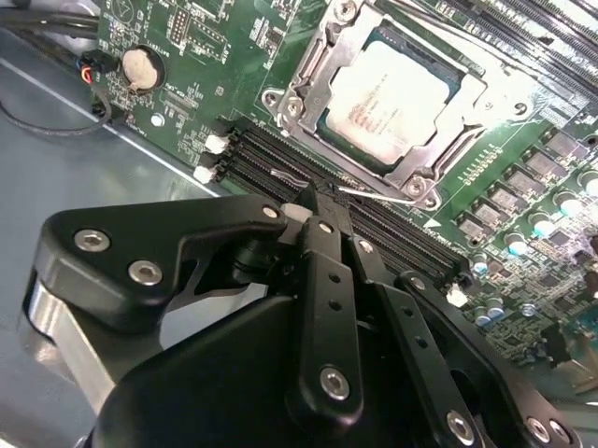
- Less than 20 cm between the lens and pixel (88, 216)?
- Yes
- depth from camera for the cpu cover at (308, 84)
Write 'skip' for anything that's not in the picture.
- About 16.6 cm
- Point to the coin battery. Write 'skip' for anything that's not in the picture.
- (143, 68)
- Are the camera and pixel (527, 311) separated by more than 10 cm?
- Yes
